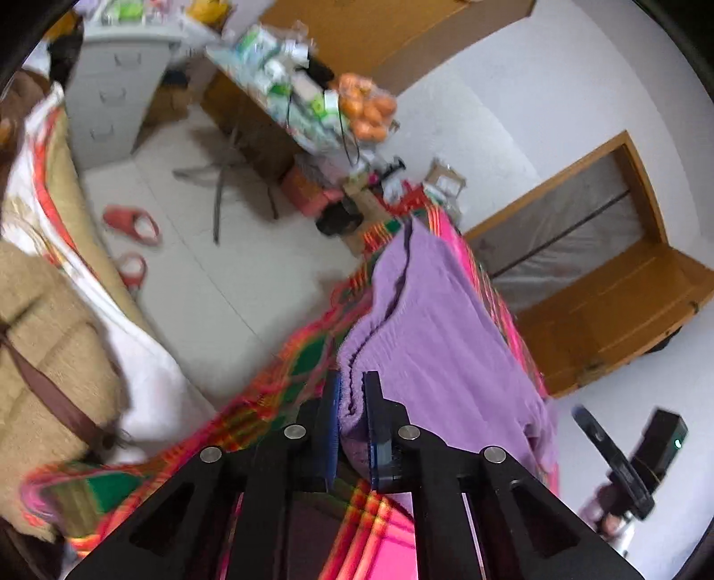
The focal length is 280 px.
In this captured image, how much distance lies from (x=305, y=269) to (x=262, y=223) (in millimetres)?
290

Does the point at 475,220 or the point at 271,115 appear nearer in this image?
the point at 271,115

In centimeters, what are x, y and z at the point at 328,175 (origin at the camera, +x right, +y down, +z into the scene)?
(-14.0, -68.4, 131.0)

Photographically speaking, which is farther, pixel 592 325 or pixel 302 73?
pixel 592 325

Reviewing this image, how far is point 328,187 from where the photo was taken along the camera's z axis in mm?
1296

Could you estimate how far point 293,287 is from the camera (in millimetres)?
1107

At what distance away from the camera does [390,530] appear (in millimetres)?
103

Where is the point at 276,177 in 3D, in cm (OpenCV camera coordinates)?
(-41.5, -68.8, 130.7)

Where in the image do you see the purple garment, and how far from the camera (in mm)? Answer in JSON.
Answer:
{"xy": [441, 320], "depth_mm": 237}

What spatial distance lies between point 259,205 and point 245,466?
1.290m

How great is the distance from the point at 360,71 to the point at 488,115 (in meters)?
0.813

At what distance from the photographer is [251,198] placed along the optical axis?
115.6cm

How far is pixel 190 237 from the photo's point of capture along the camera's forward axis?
835 millimetres

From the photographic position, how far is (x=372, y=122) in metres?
0.838

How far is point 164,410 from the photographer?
280mm

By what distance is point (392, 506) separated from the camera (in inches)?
4.41

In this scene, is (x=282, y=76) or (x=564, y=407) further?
(x=564, y=407)

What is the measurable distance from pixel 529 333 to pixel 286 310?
1.564 metres

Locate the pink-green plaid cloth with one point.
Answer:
(277,383)
